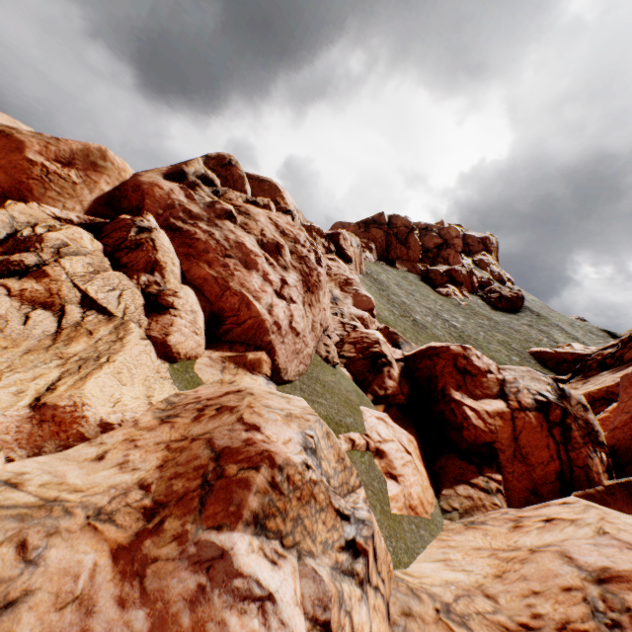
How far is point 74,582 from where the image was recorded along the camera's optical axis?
11.1 ft

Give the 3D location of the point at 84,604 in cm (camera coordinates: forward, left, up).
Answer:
(322, 236, -295)

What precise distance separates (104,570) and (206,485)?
1.28 meters

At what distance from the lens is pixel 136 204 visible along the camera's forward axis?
35.1 ft

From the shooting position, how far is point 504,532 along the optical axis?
859cm

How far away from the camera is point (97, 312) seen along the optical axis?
745 cm

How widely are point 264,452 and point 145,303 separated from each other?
615 centimetres

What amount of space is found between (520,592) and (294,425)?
6061mm

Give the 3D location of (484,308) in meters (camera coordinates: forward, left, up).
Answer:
(56.81, -30.27, 1.33)

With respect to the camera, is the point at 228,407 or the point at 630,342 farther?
the point at 630,342

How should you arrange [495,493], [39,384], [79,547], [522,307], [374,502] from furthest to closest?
[522,307] → [495,493] → [374,502] → [39,384] → [79,547]

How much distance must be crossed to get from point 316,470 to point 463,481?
30.5ft

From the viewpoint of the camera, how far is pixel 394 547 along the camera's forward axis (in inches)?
304

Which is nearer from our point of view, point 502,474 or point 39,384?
point 39,384

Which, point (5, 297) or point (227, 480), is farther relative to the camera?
point (5, 297)

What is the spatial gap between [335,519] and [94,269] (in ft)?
25.6

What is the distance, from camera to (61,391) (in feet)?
17.0

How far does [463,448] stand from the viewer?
1248 centimetres

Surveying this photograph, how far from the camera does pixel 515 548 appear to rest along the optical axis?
771cm

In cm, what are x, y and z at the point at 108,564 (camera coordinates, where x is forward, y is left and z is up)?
(357, 235, -281)

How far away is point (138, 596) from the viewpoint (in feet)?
10.6

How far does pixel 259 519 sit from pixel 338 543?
1093 millimetres

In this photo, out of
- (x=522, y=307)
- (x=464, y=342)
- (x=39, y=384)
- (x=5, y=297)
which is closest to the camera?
(x=39, y=384)
